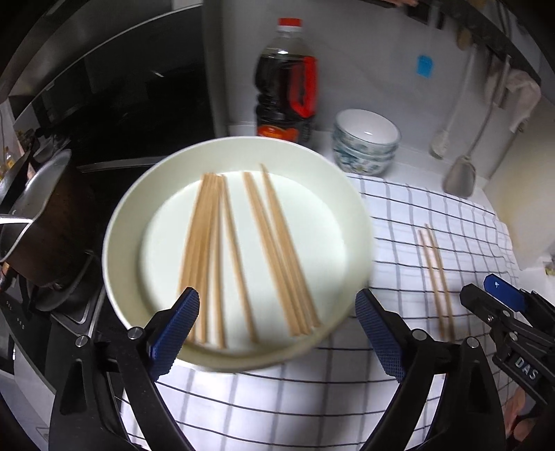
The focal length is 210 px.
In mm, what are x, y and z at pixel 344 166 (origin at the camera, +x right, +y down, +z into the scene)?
(118, -115, 350)

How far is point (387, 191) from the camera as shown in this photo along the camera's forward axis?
1.064ft

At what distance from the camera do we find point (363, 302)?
99mm

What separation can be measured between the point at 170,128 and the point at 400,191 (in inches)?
17.01

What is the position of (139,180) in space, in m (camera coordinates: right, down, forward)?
(-0.179, -0.067, 0.229)

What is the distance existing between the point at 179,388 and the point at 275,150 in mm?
326

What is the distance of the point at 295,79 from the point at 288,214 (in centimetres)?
19.5

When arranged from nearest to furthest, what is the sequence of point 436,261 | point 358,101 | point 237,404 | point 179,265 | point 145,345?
1. point 145,345
2. point 237,404
3. point 179,265
4. point 436,261
5. point 358,101

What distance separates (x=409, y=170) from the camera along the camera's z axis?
40.3 centimetres

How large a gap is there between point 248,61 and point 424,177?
1.456 feet

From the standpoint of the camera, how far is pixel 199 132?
0.335 meters

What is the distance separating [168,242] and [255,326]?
150mm

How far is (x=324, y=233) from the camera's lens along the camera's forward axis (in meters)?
0.261

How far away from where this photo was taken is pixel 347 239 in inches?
9.65

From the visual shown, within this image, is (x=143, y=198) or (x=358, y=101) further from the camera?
(x=358, y=101)

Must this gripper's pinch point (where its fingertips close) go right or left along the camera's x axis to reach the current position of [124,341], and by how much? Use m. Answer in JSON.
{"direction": "left", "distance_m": 0.058}

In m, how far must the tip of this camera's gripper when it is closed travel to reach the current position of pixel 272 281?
0.093

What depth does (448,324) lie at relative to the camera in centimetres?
20.7

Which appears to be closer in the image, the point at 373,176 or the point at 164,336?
the point at 164,336

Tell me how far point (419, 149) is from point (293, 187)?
0.339 metres

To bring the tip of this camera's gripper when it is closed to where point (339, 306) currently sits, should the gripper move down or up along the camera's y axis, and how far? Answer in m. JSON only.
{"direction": "down", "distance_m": 0.038}

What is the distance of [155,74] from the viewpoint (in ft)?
0.771

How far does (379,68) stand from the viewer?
0.269 m

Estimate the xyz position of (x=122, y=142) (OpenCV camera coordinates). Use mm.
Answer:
(-339, -197, 345)

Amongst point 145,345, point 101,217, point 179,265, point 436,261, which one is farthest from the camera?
point 101,217

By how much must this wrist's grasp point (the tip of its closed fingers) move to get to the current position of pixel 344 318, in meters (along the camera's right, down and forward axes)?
(0.051, 0.031, 0.017)
